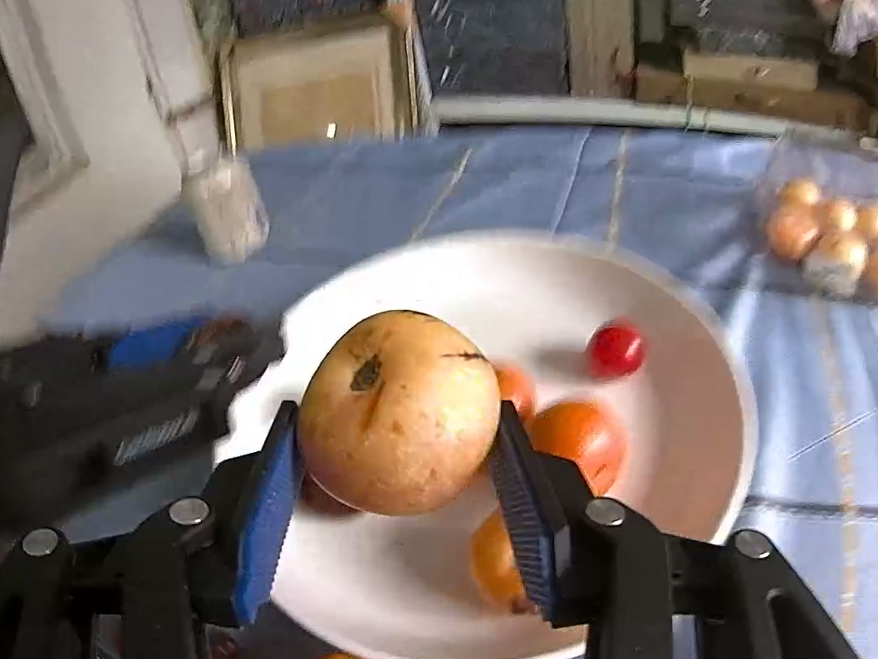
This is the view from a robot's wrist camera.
What's the 3D distance the cherry tomato near (617,346) to the tan fruit near (400,407)? (in centimetres) 17.8 centimetres.
Width of the tan fruit near (400,407) please. (in centimetres) 4.0 centimetres.
Pick the nearer of the tan fruit near (400,407) and the cherry tomato near (617,346). The tan fruit.
